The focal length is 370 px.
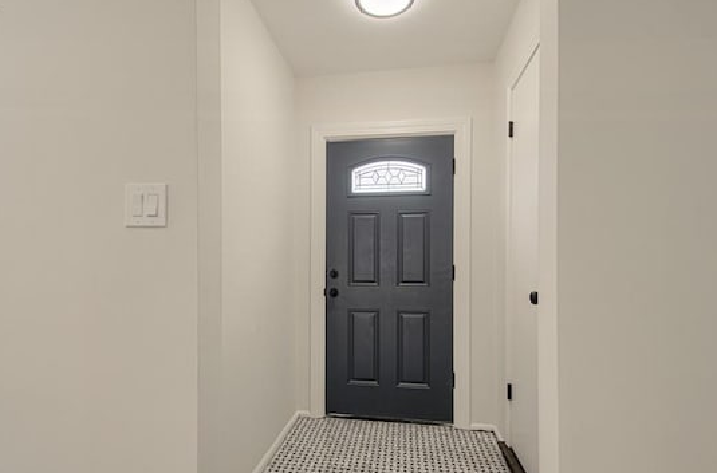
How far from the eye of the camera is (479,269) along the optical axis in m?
2.43

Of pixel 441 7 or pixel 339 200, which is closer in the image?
pixel 441 7

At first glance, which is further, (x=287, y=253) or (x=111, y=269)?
(x=287, y=253)

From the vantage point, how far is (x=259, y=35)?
204cm

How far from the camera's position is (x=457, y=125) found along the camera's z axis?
2.48 meters

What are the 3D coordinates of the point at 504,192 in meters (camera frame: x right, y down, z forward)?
(0.89, -0.26, 2.28)

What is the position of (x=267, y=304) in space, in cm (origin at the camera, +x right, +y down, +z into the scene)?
(-52, 39, 210)

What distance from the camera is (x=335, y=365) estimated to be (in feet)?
8.51

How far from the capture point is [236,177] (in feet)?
5.70

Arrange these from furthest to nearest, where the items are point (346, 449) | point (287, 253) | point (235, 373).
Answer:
1. point (287, 253)
2. point (346, 449)
3. point (235, 373)

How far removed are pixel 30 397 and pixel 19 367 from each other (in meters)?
0.09

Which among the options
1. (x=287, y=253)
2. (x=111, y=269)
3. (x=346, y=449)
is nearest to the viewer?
(x=111, y=269)

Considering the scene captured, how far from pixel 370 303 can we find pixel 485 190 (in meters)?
1.07

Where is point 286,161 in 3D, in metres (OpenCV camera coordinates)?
(-0.48, -0.49, 2.48)

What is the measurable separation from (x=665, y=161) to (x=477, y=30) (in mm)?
1526

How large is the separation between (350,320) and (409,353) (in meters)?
0.46

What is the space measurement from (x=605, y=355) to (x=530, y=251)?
95cm

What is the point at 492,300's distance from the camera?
2.40 metres

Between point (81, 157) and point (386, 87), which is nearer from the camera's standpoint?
point (81, 157)

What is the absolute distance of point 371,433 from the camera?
7.60ft

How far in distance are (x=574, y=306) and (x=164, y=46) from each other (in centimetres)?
126

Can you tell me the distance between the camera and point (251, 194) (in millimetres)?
1910

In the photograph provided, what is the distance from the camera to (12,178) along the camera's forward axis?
103 centimetres
